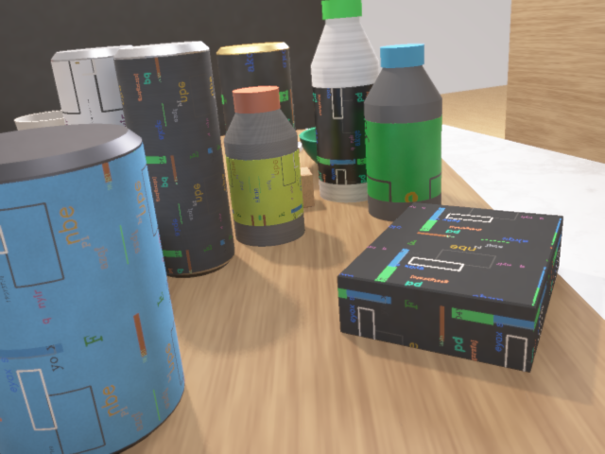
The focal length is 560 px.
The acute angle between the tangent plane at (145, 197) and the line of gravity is 1°.
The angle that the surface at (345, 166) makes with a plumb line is 0°.
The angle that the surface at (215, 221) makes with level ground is 90°.
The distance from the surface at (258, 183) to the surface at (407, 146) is 10.5 cm.
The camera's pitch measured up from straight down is 70°.
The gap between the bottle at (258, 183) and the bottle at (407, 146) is 5.2 cm.
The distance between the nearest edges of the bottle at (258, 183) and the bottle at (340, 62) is 5.3 cm.
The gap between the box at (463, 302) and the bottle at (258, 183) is 7.9 cm.
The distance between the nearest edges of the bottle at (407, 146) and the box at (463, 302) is 4.7 cm.
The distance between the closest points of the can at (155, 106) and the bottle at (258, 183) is 1.2 cm.
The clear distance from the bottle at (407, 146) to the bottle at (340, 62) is 1.1 cm.
